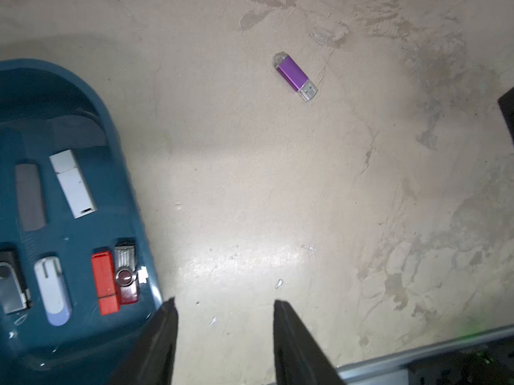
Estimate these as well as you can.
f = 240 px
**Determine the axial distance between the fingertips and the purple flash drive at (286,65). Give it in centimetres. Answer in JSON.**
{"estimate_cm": 20.6}

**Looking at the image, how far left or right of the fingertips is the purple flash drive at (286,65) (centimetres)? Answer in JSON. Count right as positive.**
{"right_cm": 5.9}

